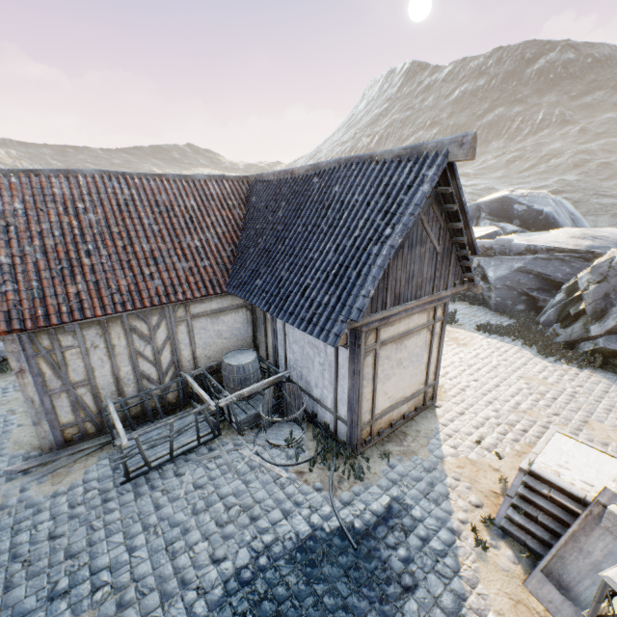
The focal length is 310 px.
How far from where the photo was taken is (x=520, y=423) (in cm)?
745

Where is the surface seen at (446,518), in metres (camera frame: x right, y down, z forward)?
(2.37, 3.59, 5.28)

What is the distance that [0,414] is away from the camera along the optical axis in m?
8.18

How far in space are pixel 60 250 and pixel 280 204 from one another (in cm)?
521

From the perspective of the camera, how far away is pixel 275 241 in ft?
25.2

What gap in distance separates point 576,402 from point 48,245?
1348cm

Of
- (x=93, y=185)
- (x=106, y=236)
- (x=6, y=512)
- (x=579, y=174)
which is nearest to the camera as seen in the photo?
(x=6, y=512)

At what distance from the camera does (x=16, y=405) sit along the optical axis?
852cm

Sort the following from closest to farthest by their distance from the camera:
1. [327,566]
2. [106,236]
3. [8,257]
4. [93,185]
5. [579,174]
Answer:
[327,566]
[8,257]
[106,236]
[93,185]
[579,174]

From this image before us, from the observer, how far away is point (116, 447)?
696cm

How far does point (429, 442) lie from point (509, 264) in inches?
457

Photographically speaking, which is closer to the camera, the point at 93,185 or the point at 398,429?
the point at 398,429

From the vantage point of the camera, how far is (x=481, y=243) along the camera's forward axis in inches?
650

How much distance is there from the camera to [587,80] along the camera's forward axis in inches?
2699

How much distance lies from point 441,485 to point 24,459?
8724mm

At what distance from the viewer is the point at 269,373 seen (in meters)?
8.48

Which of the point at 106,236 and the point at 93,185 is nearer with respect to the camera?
the point at 106,236

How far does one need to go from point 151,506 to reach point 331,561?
331cm

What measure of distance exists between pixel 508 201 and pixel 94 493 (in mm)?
28454

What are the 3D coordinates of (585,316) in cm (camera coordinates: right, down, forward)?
(972, 29, 1082)

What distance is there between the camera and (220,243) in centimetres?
890

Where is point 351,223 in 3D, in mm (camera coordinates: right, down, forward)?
(840, -1671, 6043)

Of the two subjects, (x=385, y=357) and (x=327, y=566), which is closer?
(x=327, y=566)
